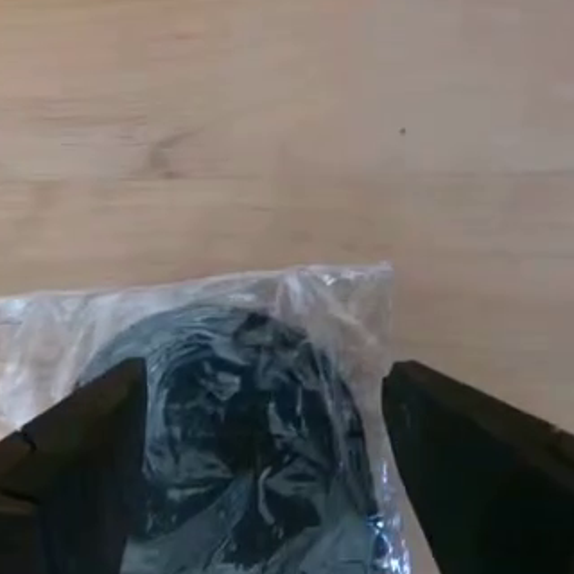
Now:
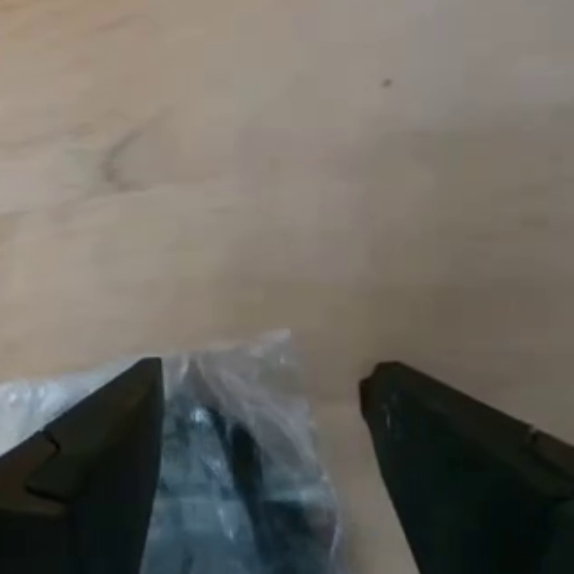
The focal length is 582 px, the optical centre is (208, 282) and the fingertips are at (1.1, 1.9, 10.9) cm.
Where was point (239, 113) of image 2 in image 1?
[280, 131]
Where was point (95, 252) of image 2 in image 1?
[130, 226]
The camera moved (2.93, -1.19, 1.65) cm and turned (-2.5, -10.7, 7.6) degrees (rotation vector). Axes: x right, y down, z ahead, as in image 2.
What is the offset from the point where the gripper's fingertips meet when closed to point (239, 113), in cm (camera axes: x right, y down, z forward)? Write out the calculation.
In image 1: (280, 131)
Lens distortion: small
With the camera's turn undone = (280, 131) rotated by (2.5, 10.7, -7.6) degrees = (372, 81)
Disparity in x = 372 − 239 = 133 px
Pixels from centre = 372 − 208 = 164 px
Depth = (focal length × move right − pixels from centre × move ahead) ÷ disparity = (582 × 2.93 − 164 × 1.65) ÷ 133 = (1705.26 − 270.6) ÷ 133 = 1434.66 ÷ 133 = 10.8 cm
Right of the camera = (x − centre x) × depth ÷ focal length = (239 − 208) × 10.8 ÷ 582 = 0.6 cm
Down from the camera = (y − centre y) × depth ÷ focal length = (113 − 282) × 10.8 ÷ 582 = -3.1 cm
From the fingertips = (right, down, depth) − fingertips = (0.6, -3.1, 10.8) − (1.1, 1.9, 10.9) = (-0.5, -5.0, -0.1) cm
If I closed now, would that point be between the fingertips? no
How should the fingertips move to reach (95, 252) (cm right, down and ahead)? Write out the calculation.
In image 1: (130, 226)
Lens distortion: small
With the camera's turn undone = (130, 226) rotated by (2.5, 10.7, -7.6) degrees = (230, 204)
Disparity in x = 230 − 95 = 135 px
Pixels from centre = 230 − 208 = 22 px
Depth = (focal length × move right − pixels from centre × move ahead) ÷ disparity = (582 × 2.93 − 22 × 1.65) ÷ 135 = (1705.26 − 36.3) ÷ 135 = 1668.96 ÷ 135 = 12.4 cm
Right of the camera = (x − centre x) × depth ÷ focal length = (95 − 208) × 12.4 ÷ 582 = -2.4 cm
Down from the camera = (y − centre y) × depth ÷ focal length = (252 − 282) × 12.4 ÷ 582 = -0.6 cm
From the fingertips = (right, down, depth) − fingertips = (-2.4, -0.6, 12.4) − (1.1, 1.9, 10.9) = (-3.5, -2.5, 1.5) cm
If I closed now, would that point be between the fingertips? no
